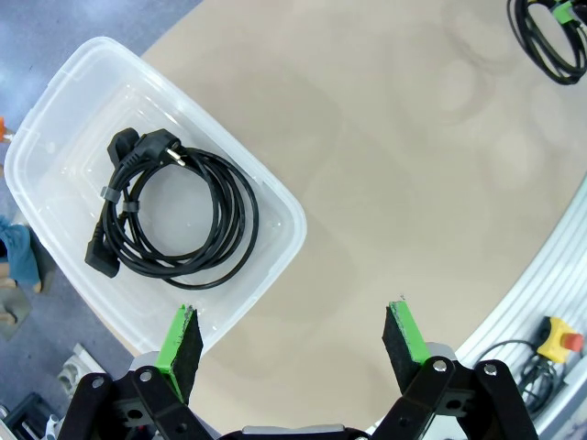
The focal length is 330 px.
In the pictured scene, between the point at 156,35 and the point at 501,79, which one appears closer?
the point at 501,79

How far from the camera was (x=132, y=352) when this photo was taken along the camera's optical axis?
40.4 cm

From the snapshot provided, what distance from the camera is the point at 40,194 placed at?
1.052 ft

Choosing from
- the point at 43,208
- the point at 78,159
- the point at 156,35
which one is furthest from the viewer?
the point at 156,35

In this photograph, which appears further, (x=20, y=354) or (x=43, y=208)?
(x=20, y=354)

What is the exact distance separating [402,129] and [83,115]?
0.413 meters

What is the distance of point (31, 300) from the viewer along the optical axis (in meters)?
1.317

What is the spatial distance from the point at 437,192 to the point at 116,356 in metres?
1.508

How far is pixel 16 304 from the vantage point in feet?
4.301

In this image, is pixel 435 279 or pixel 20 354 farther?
pixel 20 354

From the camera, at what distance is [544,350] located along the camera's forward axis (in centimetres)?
49.4

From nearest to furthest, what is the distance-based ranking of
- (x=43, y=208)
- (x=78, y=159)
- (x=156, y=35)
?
(x=43, y=208), (x=78, y=159), (x=156, y=35)

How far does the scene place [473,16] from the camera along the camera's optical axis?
1.263 ft

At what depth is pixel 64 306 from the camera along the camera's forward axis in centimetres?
131.6

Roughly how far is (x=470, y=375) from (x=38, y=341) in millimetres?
1954

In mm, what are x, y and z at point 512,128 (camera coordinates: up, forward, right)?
(139, 390, 314)

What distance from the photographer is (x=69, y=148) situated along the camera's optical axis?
37.0 centimetres

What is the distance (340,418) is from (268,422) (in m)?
0.100

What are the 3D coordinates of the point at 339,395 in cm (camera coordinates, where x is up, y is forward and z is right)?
(-22.7, 40.3, 6.3)

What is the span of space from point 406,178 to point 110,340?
1469 mm

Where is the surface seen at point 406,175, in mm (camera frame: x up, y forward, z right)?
(63, 394, 141)

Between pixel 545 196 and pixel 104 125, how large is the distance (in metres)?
0.634

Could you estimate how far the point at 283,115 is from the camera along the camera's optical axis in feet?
1.290
